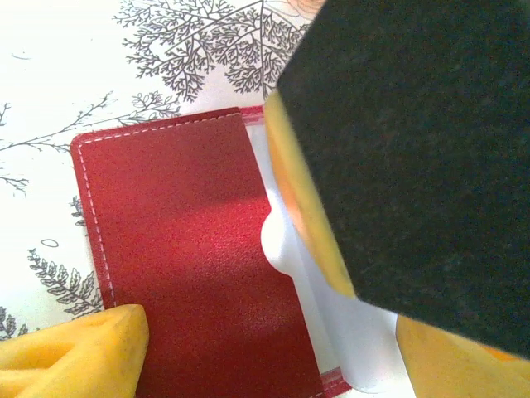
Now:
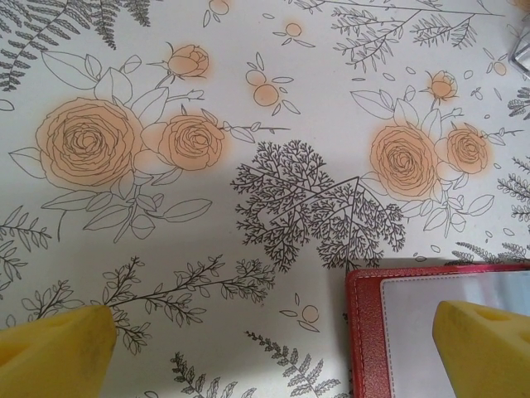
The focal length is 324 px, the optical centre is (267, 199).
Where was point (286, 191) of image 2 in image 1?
[180, 21]
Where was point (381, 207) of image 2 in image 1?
[294, 28]
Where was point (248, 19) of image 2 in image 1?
out of view
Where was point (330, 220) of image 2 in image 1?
[237, 45]
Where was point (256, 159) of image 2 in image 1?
out of view
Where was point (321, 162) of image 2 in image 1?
out of view
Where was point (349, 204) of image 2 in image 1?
[256, 28]
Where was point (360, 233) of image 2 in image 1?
[274, 55]
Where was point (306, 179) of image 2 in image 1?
[202, 7]
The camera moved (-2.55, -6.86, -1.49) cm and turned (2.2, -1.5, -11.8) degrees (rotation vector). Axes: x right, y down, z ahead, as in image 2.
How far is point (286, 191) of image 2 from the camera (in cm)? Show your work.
Match in image 1: (180, 21)
Lens distortion: small
Corrected for the turn = (180, 21) rotated by (-2.2, 1.5, 11.8) degrees = (227, 25)
Shift in y = 25 - 191 = -166 px
Pixels from centre = 25 - 199 = -174 px
Depth = (focal length * move down - pixels from centre * move ahead) / shift = (324 * (-6.86) - (-174) * (-1.49)) / (-166) = (-2222.64 - 259.26) / (-166) = -2481.9 / (-166) = 15.0 cm
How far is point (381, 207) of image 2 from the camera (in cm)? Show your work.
Match in image 1: (294, 28)
Lens distortion: small
Corrected for the turn = (294, 28) rotated by (-2.2, 1.5, 11.8) degrees = (335, 53)
Shift in y = 53 - 207 = -154 px
Pixels from centre = 53 - 199 = -146 px
Depth = (focal length * move down - pixels from centre * move ahead) / shift = (324 * (-6.86) - (-146) * (-1.49)) / (-154) = (-2222.64 - 217.54) / (-154) = -2440.18 / (-154) = 15.8 cm
